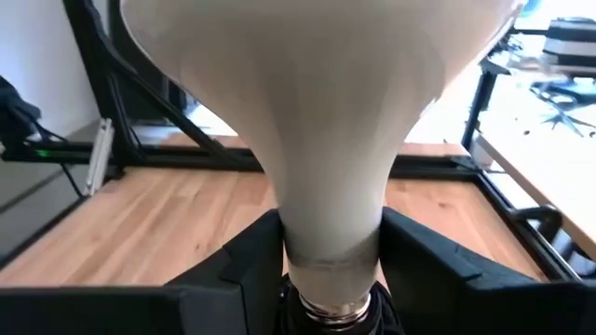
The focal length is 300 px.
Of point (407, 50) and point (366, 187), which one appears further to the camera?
point (366, 187)

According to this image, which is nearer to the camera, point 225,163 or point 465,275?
point 465,275

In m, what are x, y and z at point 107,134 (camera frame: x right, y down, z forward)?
(-0.376, -0.066, 0.578)

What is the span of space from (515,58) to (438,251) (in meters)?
2.236

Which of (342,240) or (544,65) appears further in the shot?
(544,65)

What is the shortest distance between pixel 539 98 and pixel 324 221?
3206 mm

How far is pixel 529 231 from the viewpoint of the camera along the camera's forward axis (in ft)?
1.491

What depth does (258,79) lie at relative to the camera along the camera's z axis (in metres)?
0.061

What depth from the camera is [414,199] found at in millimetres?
546

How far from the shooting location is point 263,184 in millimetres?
581

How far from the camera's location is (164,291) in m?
0.035

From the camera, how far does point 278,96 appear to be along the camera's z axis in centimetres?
6.3

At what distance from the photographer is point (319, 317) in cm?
10.7

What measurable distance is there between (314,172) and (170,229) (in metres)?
0.451

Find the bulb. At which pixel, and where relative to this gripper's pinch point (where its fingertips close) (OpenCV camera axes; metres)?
[317, 93], offset (-0.008, -0.034, -0.048)

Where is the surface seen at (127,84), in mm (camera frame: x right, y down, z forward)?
(-326, -157, 557)

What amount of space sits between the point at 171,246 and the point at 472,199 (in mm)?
514

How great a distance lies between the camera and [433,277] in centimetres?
6.7
